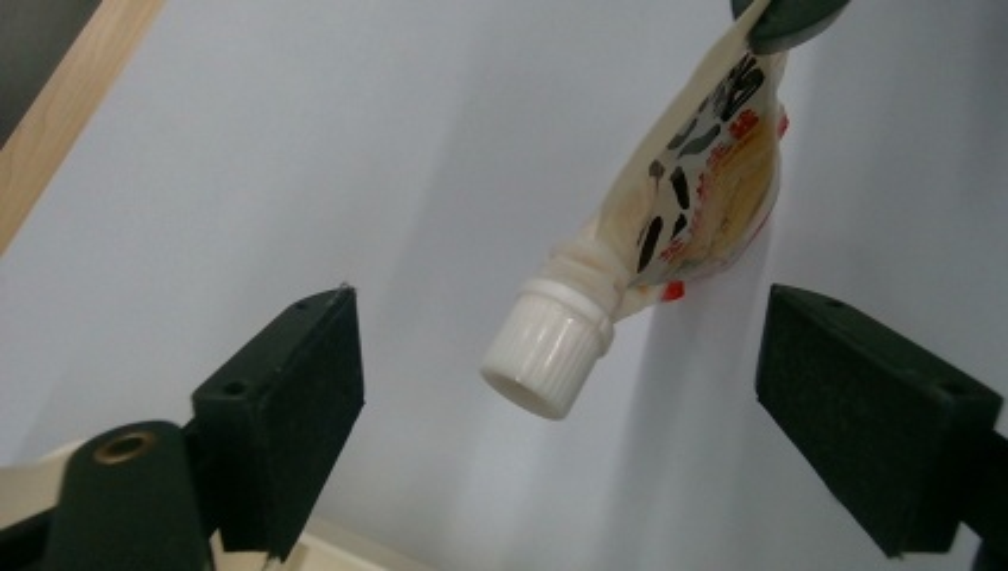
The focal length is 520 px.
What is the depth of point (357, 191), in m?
0.269
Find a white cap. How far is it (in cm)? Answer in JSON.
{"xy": [555, 339], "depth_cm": 8.4}
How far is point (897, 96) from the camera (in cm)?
23.4
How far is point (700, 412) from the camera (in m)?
0.209
